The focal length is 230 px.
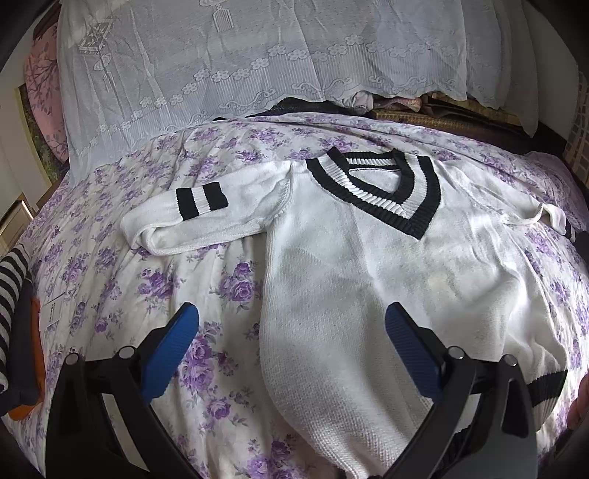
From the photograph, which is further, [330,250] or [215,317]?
[330,250]

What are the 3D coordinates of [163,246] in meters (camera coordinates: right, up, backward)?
(-0.146, -0.004, -0.230)

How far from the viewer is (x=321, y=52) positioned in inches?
18.14

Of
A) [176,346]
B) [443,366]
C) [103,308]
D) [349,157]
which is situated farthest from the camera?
[349,157]

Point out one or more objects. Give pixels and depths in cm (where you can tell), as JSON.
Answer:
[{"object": "small white knit sweater", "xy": [352, 280], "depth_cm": 20.0}, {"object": "white lace cover", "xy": [228, 70]}, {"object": "black-and-white V-neck", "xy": [383, 192], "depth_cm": 30.1}, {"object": "floral bedspread", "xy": [155, 280], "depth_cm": 20.7}]

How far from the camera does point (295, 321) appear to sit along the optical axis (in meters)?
0.176

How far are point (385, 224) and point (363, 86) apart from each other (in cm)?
50.7

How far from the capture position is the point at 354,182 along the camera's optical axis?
327 millimetres

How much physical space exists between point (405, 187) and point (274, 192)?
196 mm

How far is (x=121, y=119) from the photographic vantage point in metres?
0.532

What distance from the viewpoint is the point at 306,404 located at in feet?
0.405

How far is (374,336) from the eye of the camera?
6.30 inches

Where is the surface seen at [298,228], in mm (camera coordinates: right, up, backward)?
(7, 16, -254)

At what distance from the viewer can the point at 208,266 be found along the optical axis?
0.729 ft

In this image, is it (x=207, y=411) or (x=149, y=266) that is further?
(x=149, y=266)

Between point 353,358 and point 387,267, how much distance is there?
0.322ft

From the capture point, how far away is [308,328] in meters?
0.171

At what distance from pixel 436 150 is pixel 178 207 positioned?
1.552ft
